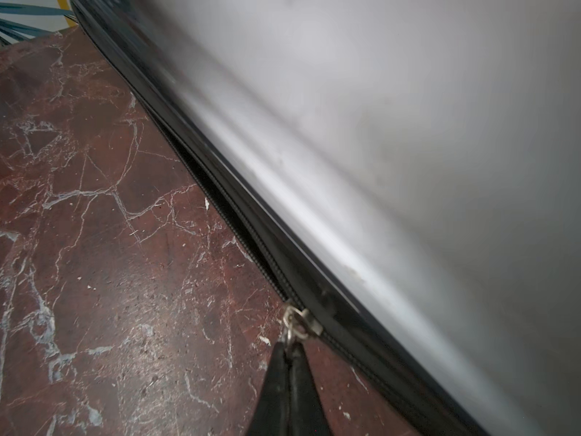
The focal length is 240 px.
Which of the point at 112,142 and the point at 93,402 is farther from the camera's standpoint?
the point at 112,142

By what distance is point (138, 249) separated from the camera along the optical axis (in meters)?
0.247

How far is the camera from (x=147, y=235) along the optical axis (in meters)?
0.254

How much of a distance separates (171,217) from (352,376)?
0.728 ft

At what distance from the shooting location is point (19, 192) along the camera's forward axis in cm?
28.7

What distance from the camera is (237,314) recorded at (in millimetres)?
216

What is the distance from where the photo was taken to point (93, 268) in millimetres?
241

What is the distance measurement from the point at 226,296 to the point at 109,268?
0.406ft

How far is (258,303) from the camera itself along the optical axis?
0.219 metres

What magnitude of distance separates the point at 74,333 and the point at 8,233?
151mm

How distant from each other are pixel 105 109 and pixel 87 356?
0.305 meters

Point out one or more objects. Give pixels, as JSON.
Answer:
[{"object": "dark zippers", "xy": [244, 241]}]

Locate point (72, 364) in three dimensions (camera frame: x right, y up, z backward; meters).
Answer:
(-0.185, -0.116, -0.204)

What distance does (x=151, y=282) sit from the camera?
23.2 centimetres

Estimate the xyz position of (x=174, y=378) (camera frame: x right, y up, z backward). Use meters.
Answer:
(-0.094, -0.121, -0.197)

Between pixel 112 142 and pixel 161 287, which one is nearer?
pixel 161 287

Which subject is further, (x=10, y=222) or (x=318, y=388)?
(x=10, y=222)

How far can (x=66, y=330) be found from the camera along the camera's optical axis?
0.216 m
